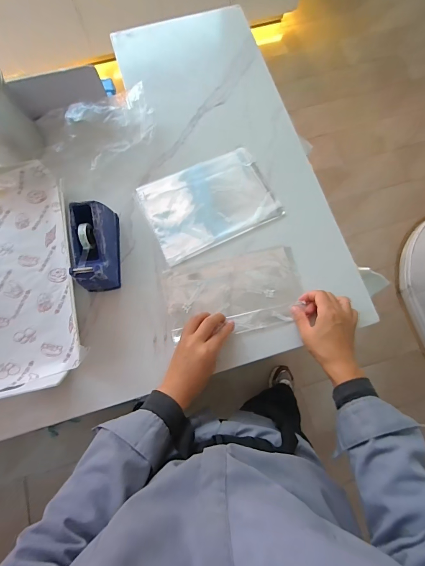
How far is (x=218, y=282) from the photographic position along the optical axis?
0.51 metres

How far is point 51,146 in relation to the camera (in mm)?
539

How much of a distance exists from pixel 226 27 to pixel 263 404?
113.0 cm

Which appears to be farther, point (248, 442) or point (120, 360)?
point (120, 360)

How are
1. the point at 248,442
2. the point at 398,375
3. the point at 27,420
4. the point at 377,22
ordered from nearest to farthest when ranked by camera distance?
the point at 248,442, the point at 27,420, the point at 398,375, the point at 377,22

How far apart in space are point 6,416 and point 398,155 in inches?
76.87

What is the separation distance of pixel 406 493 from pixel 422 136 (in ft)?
6.17

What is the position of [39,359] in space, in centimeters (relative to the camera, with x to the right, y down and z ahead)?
(-27.9, 12.3, 47.3)

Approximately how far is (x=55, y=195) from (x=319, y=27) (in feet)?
7.04

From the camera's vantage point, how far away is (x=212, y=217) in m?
0.53

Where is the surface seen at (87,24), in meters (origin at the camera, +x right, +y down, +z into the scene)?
(-0.567, -1.173, 1.333)

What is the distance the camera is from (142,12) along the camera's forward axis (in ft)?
4.71

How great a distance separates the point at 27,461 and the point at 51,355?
1283 mm

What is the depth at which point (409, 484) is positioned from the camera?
0.31 meters

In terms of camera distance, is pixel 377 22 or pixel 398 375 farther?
pixel 377 22

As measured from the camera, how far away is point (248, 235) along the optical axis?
0.53 metres

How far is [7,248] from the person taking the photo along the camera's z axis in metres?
0.51

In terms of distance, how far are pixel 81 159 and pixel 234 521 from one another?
1.918 feet

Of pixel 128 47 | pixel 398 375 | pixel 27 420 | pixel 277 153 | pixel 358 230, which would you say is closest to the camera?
pixel 27 420

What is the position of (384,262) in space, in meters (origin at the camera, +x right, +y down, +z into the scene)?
(0.889, -0.105, 1.520)

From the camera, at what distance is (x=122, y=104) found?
528mm

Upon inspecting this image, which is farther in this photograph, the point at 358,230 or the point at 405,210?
the point at 358,230

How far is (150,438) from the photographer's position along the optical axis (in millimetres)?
359
